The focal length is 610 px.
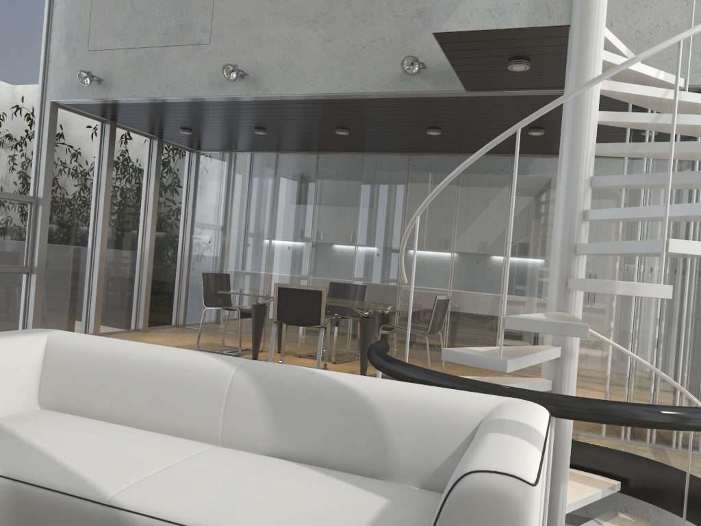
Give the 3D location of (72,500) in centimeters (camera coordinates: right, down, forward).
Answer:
(-90, 77, 196)

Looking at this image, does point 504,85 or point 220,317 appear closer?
point 504,85

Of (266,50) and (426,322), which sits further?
(426,322)

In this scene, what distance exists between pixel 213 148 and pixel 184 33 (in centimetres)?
296

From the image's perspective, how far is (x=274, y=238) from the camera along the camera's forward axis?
28.7ft

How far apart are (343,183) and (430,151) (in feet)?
4.36

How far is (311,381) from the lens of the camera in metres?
2.50

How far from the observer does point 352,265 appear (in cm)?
834

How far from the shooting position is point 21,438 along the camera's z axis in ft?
7.85

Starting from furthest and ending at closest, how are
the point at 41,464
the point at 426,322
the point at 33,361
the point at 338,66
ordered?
the point at 426,322
the point at 338,66
the point at 33,361
the point at 41,464

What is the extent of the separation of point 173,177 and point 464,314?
15.2ft

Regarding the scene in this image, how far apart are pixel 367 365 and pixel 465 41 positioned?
4166 mm

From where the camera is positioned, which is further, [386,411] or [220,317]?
[220,317]

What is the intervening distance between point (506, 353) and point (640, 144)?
4.90 feet

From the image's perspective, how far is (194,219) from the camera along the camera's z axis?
9.26 meters

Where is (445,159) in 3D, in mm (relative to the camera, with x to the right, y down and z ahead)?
(1236, -1352, 7916)

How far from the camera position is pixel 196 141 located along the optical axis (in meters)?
8.45

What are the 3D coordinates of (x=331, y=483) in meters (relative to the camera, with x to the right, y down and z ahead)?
(-0.07, 0.79, 2.18)

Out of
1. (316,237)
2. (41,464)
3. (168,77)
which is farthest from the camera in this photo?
(316,237)

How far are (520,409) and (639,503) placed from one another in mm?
3978

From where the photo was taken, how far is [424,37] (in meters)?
5.21

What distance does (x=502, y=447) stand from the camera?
168 centimetres

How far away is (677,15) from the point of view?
4.53 metres
